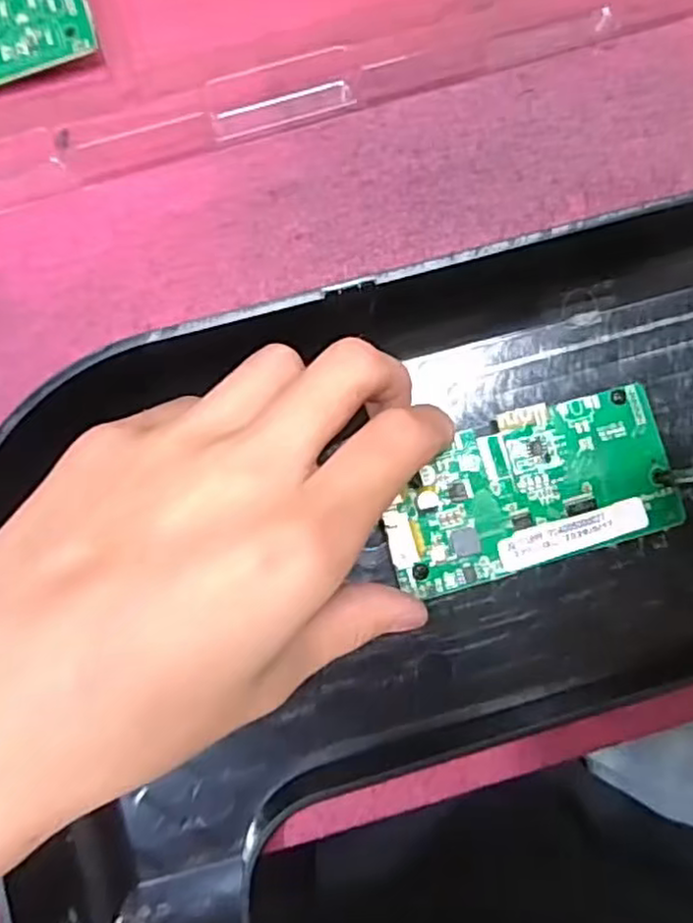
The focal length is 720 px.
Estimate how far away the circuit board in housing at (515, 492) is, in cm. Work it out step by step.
Opposite edges: (384, 530), (667, 449)
Physical size ≈ 9.4 cm
Size in the image = √((667 − 384)² + (530 − 449)²) = 294 px
Depth = focal length × physical size / size in the image = 720 × 9.4 / 294 = 23.0 cm
